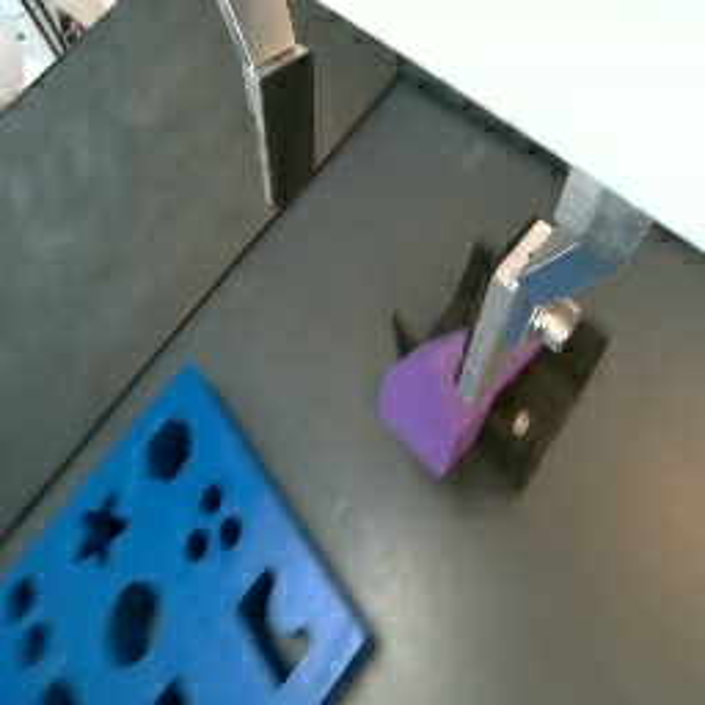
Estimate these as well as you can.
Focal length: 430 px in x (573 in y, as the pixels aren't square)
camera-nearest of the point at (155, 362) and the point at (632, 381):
point at (632, 381)
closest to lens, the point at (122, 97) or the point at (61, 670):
point at (61, 670)
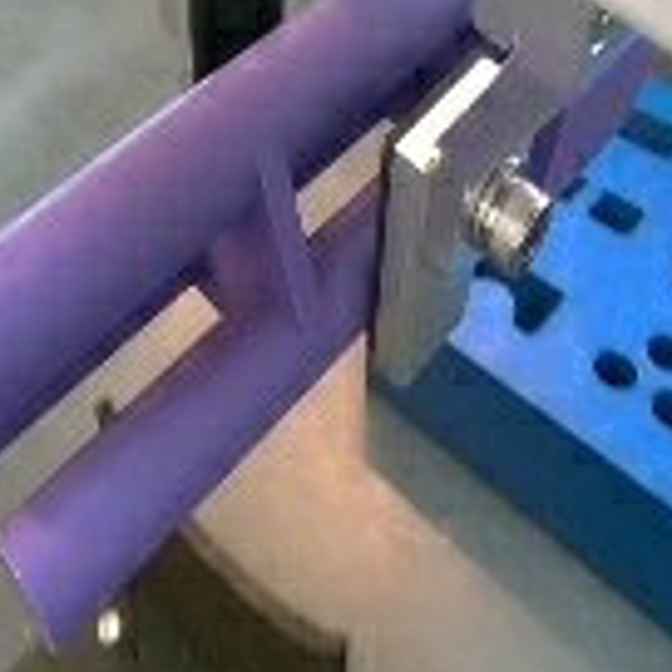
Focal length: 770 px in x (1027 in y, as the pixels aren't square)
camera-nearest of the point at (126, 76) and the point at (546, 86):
point at (546, 86)
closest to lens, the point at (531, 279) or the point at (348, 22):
point at (348, 22)
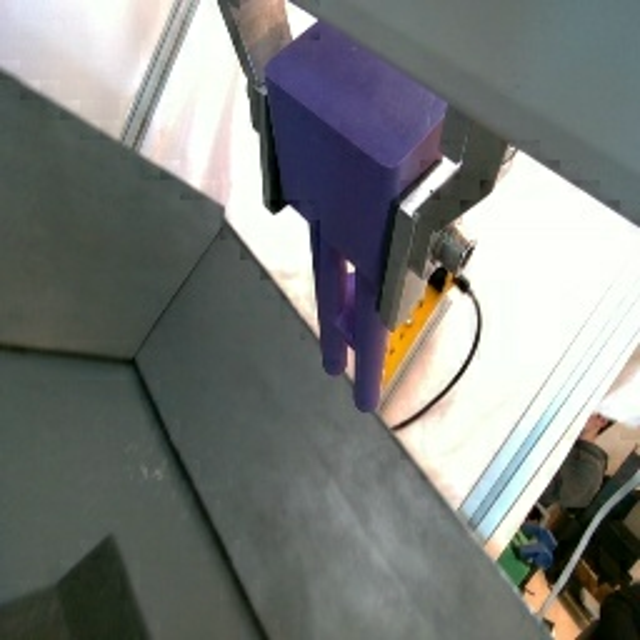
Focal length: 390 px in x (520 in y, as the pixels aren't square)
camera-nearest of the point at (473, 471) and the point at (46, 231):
point at (46, 231)
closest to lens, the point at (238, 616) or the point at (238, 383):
point at (238, 616)
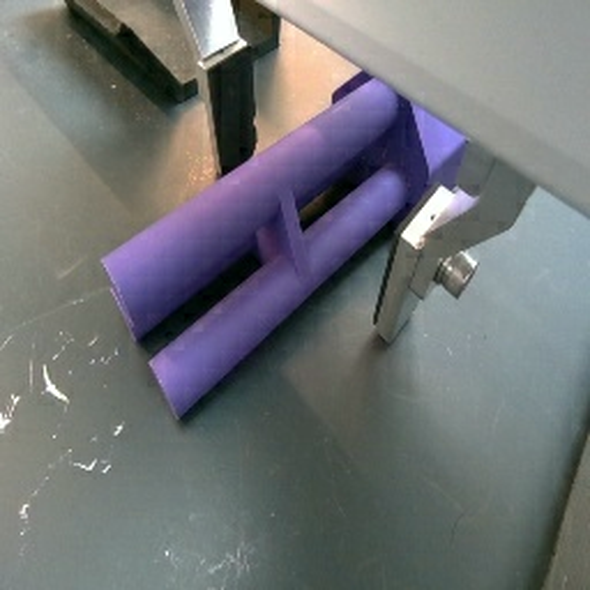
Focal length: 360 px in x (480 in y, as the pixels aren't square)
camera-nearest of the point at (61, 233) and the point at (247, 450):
point at (247, 450)
